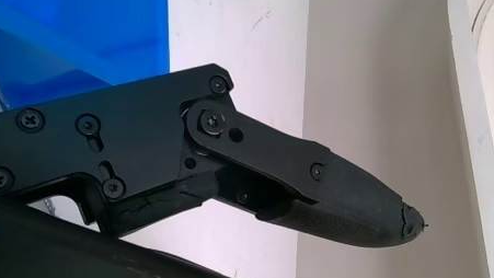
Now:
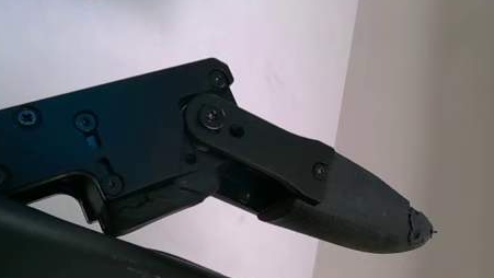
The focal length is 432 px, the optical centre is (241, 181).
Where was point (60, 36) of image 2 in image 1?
hidden
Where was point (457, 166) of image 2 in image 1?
[418, 246]
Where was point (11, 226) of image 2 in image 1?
on the gripper
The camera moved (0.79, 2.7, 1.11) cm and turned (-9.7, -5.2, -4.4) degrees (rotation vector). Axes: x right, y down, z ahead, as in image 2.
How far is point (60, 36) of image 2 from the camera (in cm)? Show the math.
In image 1: hidden, so can't triangulate
Estimated depth ≈ 21.4 cm
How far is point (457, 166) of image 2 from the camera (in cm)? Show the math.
In image 1: (418, 246)
Lens distortion: small
Without the rotation = (418, 246) rotated by (9.7, 5.2, 4.4) degrees = (460, 189)
Shift in y = 189 - 166 = 23 px
Pixels from centre = 189 - 181 = 8 px
Depth = (focal length × move down - pixels from centre × move ahead) / shift = (432 × 2.7 - 8 × 1.11) / 23 = (1166.4 - 8.88) / 23 = 1157.52 / 23 = 50.3 cm
